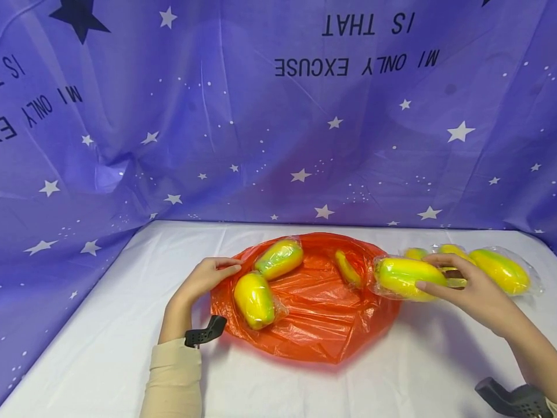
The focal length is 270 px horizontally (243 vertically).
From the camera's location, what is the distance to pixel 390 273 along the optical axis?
41.0 cm

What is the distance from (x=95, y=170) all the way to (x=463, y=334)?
2.376ft

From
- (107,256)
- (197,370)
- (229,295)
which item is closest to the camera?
(197,370)

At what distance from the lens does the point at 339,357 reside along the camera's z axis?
40.7cm

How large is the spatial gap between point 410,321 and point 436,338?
0.156ft

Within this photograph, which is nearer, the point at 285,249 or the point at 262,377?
the point at 262,377

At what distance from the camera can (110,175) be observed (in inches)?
20.60

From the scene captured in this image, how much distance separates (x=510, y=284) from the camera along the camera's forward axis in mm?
482

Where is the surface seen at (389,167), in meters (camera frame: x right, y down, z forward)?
(0.236, -0.097, 0.574)

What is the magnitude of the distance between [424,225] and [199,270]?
53.5cm

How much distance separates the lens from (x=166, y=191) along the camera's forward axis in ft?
2.240

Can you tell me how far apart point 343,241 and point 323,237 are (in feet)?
0.142

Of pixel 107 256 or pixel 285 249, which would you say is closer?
pixel 285 249

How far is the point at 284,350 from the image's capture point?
0.421m

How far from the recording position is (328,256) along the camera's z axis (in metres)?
0.606

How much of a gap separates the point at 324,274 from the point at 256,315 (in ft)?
0.606

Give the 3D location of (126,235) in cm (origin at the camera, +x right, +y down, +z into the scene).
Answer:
(-39.5, 7.5, 71.3)

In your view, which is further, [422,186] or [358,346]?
[422,186]

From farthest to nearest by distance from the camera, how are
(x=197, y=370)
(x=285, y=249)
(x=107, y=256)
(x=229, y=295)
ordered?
(x=107, y=256) → (x=285, y=249) → (x=229, y=295) → (x=197, y=370)

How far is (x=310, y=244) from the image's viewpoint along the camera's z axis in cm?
60.1

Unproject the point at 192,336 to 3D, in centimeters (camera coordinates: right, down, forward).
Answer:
(-12.8, 21.1, 40.6)

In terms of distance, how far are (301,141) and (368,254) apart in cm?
27.1

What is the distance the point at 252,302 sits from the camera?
18.76 inches
